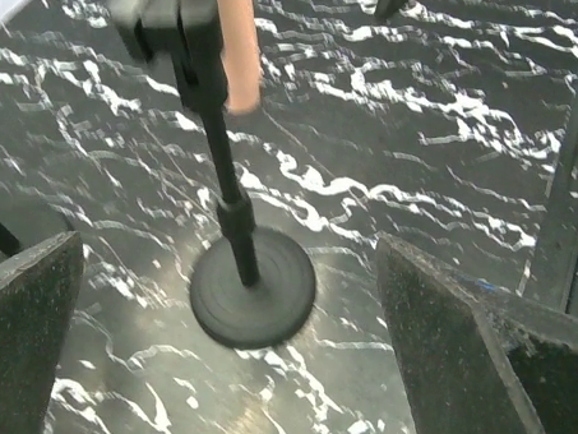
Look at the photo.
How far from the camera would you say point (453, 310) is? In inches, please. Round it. 4 inches
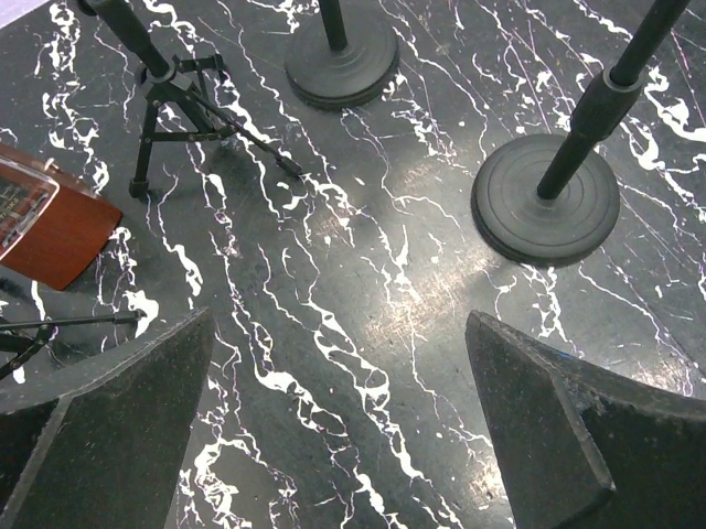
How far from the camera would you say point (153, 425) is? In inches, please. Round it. 4 inches
